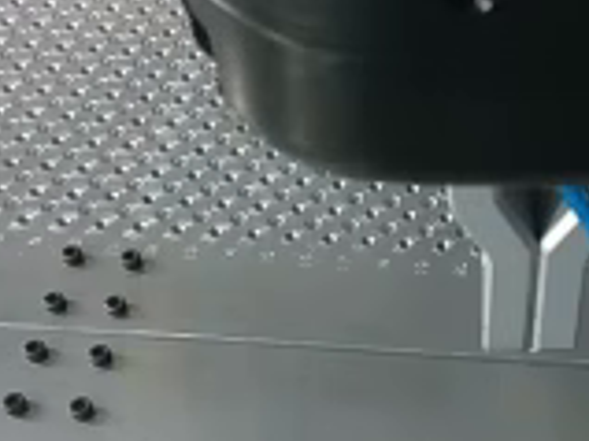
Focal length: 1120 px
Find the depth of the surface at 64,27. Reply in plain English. I'd estimate 0.729 metres.
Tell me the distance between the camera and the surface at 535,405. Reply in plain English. Depth: 0.511 metres.
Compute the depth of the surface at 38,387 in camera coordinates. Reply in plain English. 0.542 metres.
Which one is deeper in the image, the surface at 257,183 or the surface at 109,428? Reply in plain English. Farther: the surface at 257,183
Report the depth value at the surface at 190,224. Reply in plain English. About 0.607 metres from the camera.
